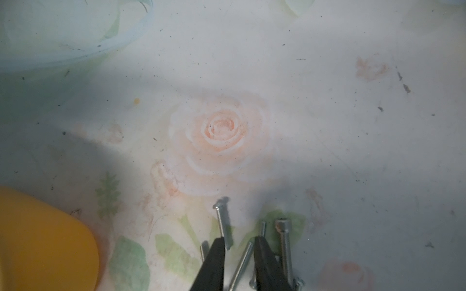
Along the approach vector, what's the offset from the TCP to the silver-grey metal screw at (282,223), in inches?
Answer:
Around 1.1 inches forward.
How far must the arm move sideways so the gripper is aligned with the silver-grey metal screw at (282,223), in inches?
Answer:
1.4 inches right.
